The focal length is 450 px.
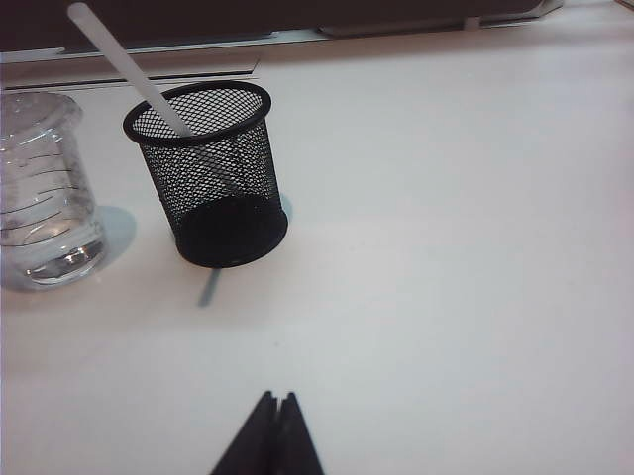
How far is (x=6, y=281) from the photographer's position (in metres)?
0.32

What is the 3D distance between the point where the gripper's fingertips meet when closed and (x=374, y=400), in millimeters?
140

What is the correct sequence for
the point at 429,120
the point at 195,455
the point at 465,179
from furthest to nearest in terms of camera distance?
1. the point at 429,120
2. the point at 465,179
3. the point at 195,455

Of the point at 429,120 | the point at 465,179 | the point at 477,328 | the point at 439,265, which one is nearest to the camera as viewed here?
the point at 477,328

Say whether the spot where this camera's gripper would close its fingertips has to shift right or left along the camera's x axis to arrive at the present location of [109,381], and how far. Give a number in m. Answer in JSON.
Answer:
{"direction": "left", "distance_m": 0.106}

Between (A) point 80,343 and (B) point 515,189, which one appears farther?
(B) point 515,189

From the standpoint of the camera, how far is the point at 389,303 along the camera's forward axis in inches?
10.74

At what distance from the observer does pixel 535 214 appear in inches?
12.93

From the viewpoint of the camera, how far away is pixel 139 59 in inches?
28.23

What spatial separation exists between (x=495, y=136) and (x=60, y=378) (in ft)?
1.29

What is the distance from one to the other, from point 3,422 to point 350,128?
0.37m

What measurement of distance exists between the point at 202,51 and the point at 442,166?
0.50 m

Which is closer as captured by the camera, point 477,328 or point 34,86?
point 477,328

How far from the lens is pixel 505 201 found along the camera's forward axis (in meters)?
0.34

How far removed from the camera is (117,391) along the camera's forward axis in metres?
0.24

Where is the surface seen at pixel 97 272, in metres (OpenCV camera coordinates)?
(-0.158, 0.026, 0.318)

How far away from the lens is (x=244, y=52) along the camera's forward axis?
0.70 meters

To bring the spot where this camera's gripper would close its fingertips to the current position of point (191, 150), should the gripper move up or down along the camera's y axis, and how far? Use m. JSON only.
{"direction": "up", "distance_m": 0.086}

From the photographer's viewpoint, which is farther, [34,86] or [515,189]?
[34,86]

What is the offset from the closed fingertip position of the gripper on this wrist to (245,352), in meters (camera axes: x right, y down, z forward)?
(-0.035, 0.028, 0.157)

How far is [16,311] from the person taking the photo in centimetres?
29.4

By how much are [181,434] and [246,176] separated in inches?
5.97

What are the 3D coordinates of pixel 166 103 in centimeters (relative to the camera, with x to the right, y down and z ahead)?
(-8.5, -7.3, 24.7)

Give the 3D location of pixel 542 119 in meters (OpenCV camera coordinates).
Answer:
(0.216, -0.115, 0.446)

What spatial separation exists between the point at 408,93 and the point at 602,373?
0.38 metres

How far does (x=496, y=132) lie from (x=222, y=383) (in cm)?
34.3

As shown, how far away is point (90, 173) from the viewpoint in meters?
0.43
